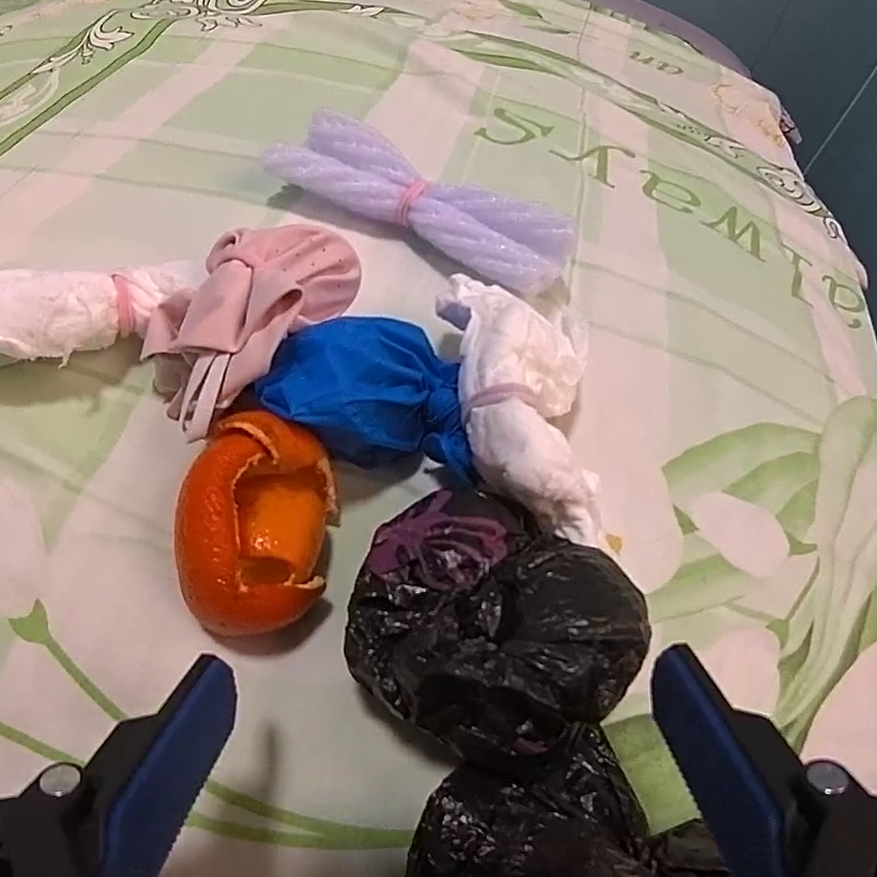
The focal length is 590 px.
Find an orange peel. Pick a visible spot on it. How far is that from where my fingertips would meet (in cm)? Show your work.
Where the fingertips would meet: at (441, 654), depth ≈ 13.1 cm
Orange peel: at (257, 536), depth ≈ 14.7 cm
Ahead = object depth − fingertip depth = 14.7 − 13.1 = 1.6 cm
Right of the fingertips ≈ -4.8 cm
Down from the fingertips ≈ -2.6 cm
Distance = √(ahead² + right² + down²) = √(1.6² + (-4.8)² + (-2.6)²) = 5.7 cm
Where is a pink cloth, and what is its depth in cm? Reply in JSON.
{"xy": [272, 302], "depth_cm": 16.1}
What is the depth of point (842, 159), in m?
1.020
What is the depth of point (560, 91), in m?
0.389
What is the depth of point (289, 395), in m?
0.158
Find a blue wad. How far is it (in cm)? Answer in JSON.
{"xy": [362, 397], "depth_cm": 16.0}
